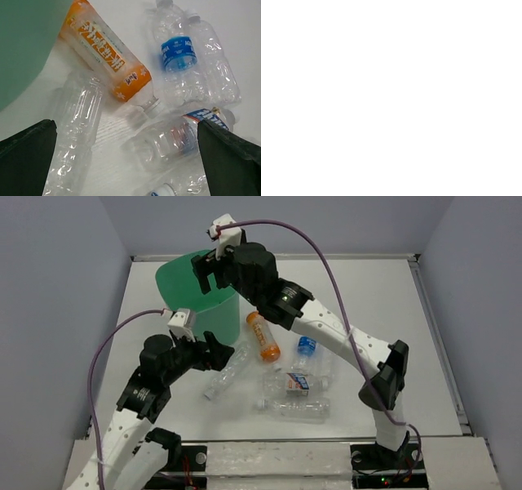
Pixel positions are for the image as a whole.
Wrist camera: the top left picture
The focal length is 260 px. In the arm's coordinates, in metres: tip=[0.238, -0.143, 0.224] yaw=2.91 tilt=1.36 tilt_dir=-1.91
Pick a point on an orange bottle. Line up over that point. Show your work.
Orange bottle: at (105, 51)
Going straight down, the gripper lands at: (65, 168)
Gap right in the picture ≈ 0.035 m
Gap up in the picture ≈ 0.164 m
Picture right, in the arm's axes = (cos(yaw), sin(yaw)) = (cos(2.91), sin(2.91)) = (-0.973, 0.230)
Picture up, in the arm's axes = (-sin(yaw), cos(yaw)) = (-0.230, -0.973)
Move = gap right · picture right + gap up · picture up = 0.035 · (-0.973, 0.230) + 0.164 · (-0.230, -0.973) = (-0.072, -0.152) m
Target = tip + move = (0.238, -0.143) + (-0.072, -0.152) = (0.166, -0.295) m
Length of the move = √((-0.072)² + (-0.152)²) = 0.168 m
Lined up already (within 0.02 m)? 0.168 ≥ 0.02, so no
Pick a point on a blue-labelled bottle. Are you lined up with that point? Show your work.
Blue-labelled bottle: at (177, 56)
Going straight down, the gripper lands at: (65, 168)
Gap right in the picture ≈ 0.167 m
Gap up in the picture ≈ 0.197 m
Picture right, in the arm's axes = (cos(yaw), sin(yaw)) = (cos(2.91), sin(2.91)) = (-0.973, 0.230)
Picture up, in the arm's axes = (-sin(yaw), cos(yaw)) = (-0.230, -0.973)
Move = gap right · picture right + gap up · picture up = 0.167 · (-0.973, 0.230) + 0.197 · (-0.230, -0.973) = (-0.208, -0.153) m
Target = tip + move = (0.238, -0.143) + (-0.208, -0.153) = (0.030, -0.296) m
Length of the move = √((-0.208)² + (-0.153)²) = 0.258 m
Lined up (within 0.02 m)? 0.258 ≥ 0.02, so no
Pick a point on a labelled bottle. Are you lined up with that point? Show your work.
Labelled bottle: at (177, 136)
Going straight down, the gripper lands at: (65, 168)
Gap right in the picture ≈ 0.149 m
Gap up in the picture ≈ 0.052 m
Picture right, in the arm's axes = (cos(yaw), sin(yaw)) = (cos(2.91), sin(2.91)) = (-0.973, 0.230)
Picture up, in the arm's axes = (-sin(yaw), cos(yaw)) = (-0.230, -0.973)
Move = gap right · picture right + gap up · picture up = 0.149 · (-0.973, 0.230) + 0.052 · (-0.230, -0.973) = (-0.157, -0.016) m
Target = tip + move = (0.238, -0.143) + (-0.157, -0.016) = (0.081, -0.159) m
Length of the move = √((-0.157)² + (-0.016)²) = 0.158 m
Lined up (within 0.02 m)? 0.158 ≥ 0.02, so no
